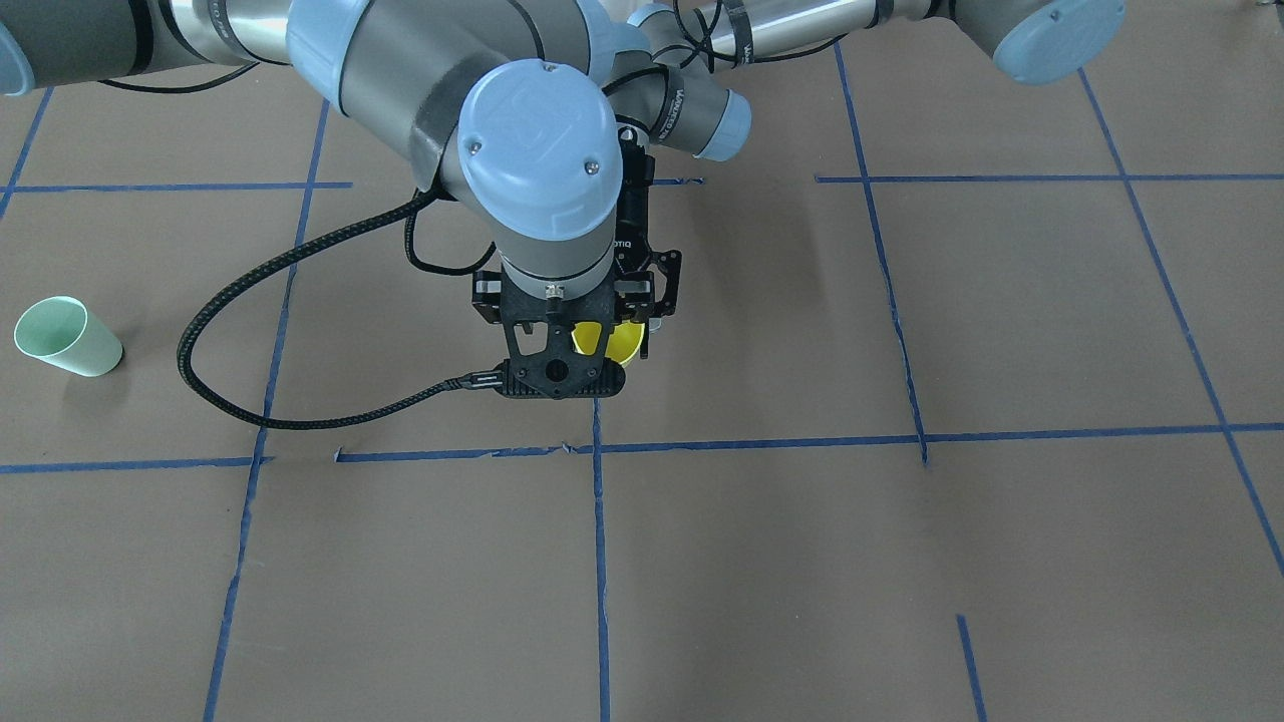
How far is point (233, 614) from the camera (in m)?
0.74
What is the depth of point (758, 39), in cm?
80.2
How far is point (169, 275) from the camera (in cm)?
90.5
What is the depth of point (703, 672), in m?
0.74
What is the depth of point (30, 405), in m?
0.82
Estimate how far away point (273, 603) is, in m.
0.75
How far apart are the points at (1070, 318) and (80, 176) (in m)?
1.38
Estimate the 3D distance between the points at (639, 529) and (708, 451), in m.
0.13
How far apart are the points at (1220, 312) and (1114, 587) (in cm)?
45.2
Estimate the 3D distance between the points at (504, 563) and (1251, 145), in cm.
128.1
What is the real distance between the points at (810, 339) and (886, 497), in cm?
22.1
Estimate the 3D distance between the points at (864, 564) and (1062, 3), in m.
0.61
